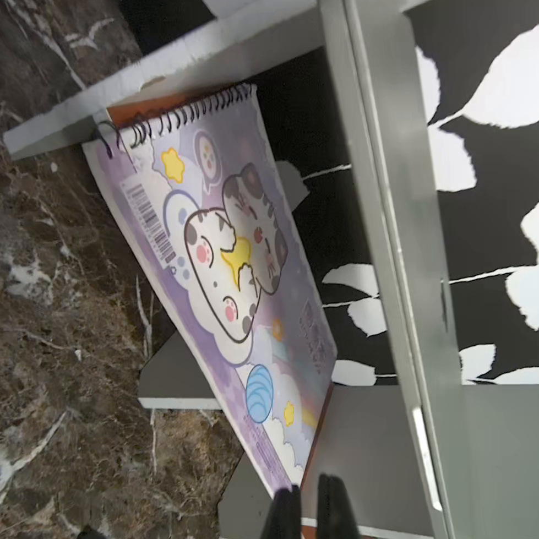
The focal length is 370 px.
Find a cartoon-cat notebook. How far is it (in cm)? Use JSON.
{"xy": [185, 176], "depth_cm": 22.8}
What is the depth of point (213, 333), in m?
0.234
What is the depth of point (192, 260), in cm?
22.6
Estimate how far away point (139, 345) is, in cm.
33.8
